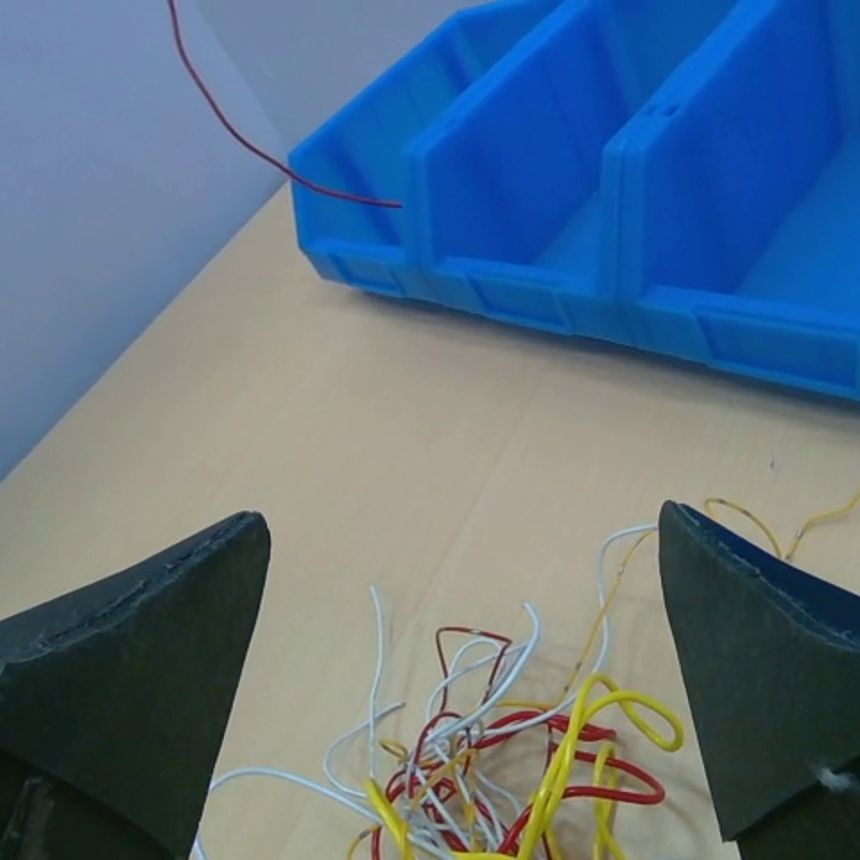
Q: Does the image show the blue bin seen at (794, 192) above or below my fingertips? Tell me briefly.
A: The blue bin seen at (794, 192) appears above the fingertips in the image.
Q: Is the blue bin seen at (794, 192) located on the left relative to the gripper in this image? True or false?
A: false
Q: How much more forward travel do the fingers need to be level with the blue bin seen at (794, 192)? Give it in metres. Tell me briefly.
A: About 0.279 m along the axis.
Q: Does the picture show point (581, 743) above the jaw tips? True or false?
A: False.
